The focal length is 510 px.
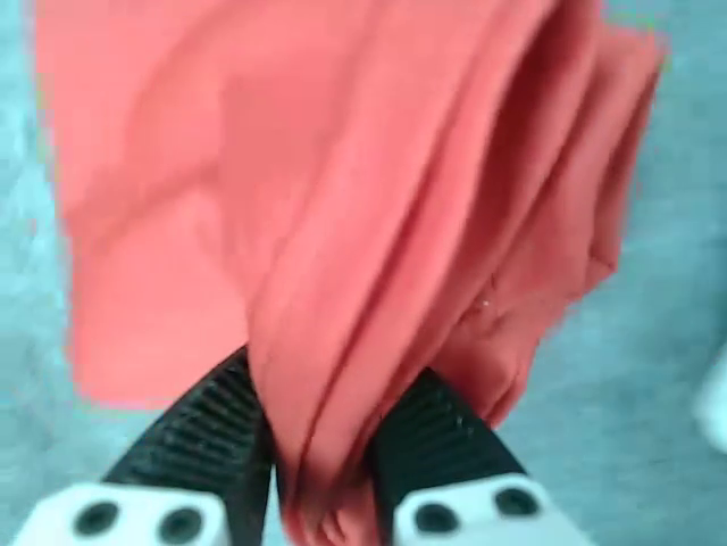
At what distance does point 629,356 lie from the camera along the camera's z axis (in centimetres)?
19.3

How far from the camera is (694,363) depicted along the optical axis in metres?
0.192

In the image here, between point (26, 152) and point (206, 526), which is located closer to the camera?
point (206, 526)

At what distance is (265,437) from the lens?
0.332 feet

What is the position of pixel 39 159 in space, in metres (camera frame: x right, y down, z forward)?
(-0.111, -0.037, 0.181)

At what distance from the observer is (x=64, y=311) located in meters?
0.202

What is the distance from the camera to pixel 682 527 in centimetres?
22.3

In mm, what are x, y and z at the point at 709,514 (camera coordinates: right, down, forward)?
(151, 106, 219)

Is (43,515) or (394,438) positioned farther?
(394,438)

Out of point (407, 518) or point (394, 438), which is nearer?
point (407, 518)

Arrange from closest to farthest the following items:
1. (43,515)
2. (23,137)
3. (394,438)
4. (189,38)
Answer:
(43,515) < (394,438) < (189,38) < (23,137)

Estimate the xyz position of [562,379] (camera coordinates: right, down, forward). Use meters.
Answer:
(0.079, 0.043, 0.198)

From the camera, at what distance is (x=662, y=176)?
169 millimetres

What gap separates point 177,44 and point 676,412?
220 millimetres

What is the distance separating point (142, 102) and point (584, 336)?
6.75 inches

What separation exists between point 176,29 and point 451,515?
0.148 m

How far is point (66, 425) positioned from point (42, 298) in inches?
2.17

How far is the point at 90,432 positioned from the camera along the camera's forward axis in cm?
21.3

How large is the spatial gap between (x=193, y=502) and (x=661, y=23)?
17.4cm

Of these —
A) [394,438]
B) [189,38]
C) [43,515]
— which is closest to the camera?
[43,515]

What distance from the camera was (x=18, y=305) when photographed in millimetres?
203

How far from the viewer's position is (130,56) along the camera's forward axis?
0.157 metres

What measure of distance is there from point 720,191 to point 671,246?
0.074 feet
